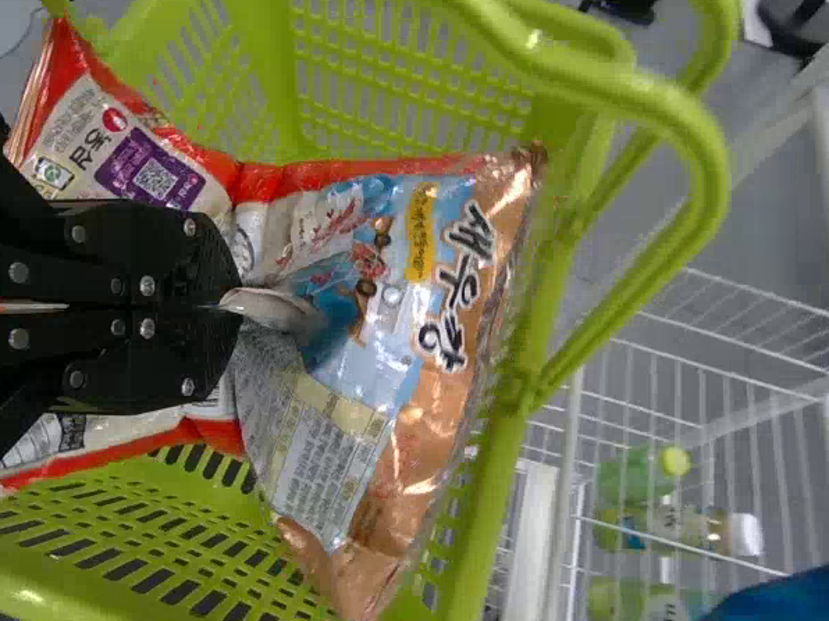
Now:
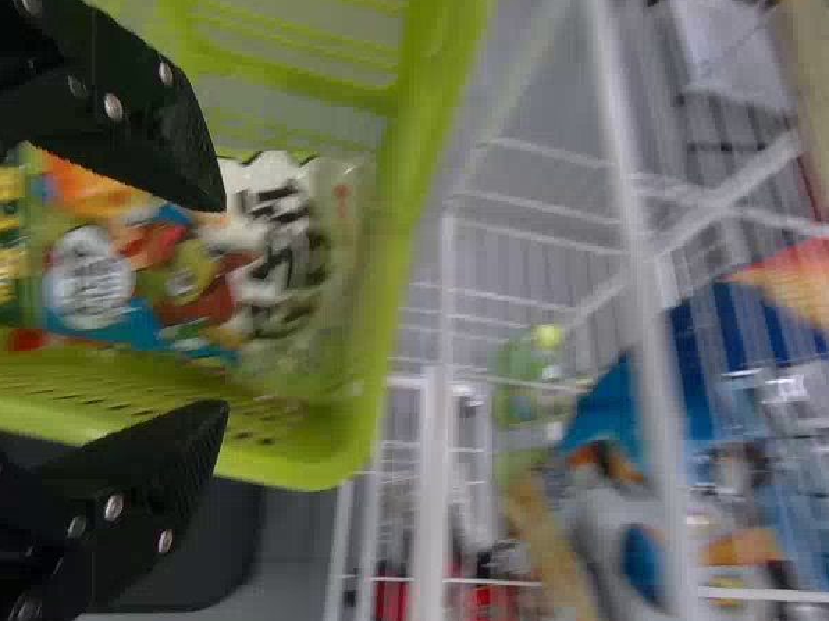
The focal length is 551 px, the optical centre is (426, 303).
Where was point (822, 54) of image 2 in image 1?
out of view
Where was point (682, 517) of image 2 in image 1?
out of view
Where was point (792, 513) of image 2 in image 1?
out of view
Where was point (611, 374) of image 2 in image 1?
[788, 585]
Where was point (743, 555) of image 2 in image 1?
out of view
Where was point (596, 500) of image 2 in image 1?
out of view
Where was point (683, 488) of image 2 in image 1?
out of view
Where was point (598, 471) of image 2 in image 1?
out of view
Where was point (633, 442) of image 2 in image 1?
out of view
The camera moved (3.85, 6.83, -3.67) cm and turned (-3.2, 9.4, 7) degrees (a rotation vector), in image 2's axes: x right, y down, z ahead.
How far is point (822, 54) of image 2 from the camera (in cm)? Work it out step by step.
In image 1: out of view, so can't triangulate
Estimated depth ≈ 29.3 cm
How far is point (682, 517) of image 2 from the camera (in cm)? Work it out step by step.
In image 1: out of view, so can't triangulate
Estimated depth ≈ 18.2 cm
